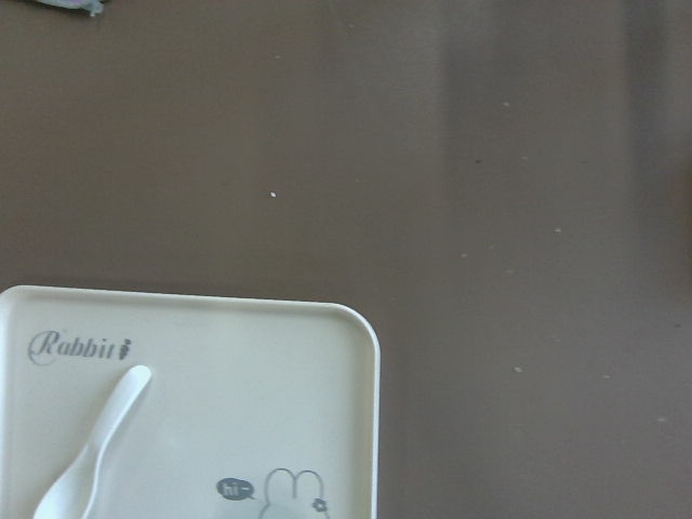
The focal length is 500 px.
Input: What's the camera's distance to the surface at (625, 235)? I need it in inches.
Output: Looks like 13.1 inches.
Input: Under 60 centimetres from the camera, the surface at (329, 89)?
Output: Yes
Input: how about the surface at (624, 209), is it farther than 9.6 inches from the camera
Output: Yes
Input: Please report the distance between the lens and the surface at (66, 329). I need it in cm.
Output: Looks like 38.8 centimetres.
